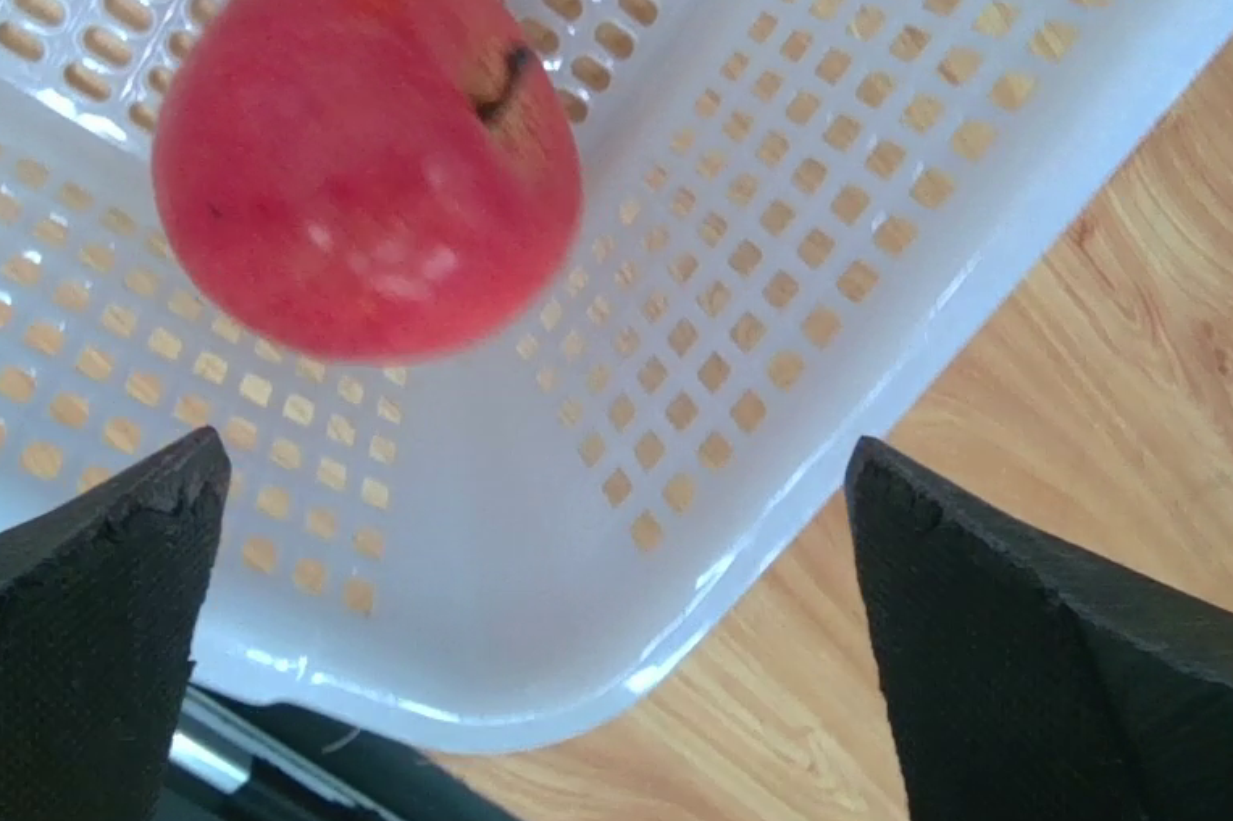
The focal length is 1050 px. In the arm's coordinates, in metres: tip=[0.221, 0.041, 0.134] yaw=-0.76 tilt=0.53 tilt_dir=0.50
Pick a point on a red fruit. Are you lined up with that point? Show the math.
Red fruit: at (363, 150)
Going straight down, the gripper lands at: (489, 317)
Error right in the image ≈ -0.022 m
Error up in the image ≈ 0.033 m
Image right, in the arm's axes = (cos(yaw), sin(yaw)) = (cos(-0.76), sin(-0.76)) = (0.725, -0.689)
Image up, in the arm's axes = (-sin(yaw), cos(yaw)) = (0.689, 0.725)
Move = error right × image right + error up × image up = -0.022 × (0.725, -0.689) + 0.033 × (0.689, 0.725) = (0.007, 0.039) m
New position = tip + move = (0.221, 0.041) + (0.007, 0.039) = (0.228, 0.080) m
Length of the move = √(0.007² + 0.039²) = 0.040 m
Lined up (within 0.02 m)? 0.040 ≥ 0.02, so no
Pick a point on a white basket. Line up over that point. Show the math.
White basket: at (539, 678)
Going straight down, the gripper lands at: (489, 317)
Error right in the image ≈ 0.005 m
Error up in the image ≈ -0.064 m
Image right, in the arm's axes = (cos(yaw), sin(yaw)) = (cos(-0.76), sin(-0.76)) = (0.725, -0.689)
Image up, in the arm's axes = (-sin(yaw), cos(yaw)) = (0.689, 0.725)
Move = error right × image right + error up × image up = 0.005 × (0.725, -0.689) + (-0.064) × (0.689, 0.725) = (-0.040, -0.050) m
New position = tip + move = (0.221, 0.041) + (-0.040, -0.050) = (0.181, -0.009) m
Length of the move = √((-0.040)² + (-0.050)²) = 0.064 m
Lined up already (within 0.02 m)? 0.064 ≥ 0.02, so no
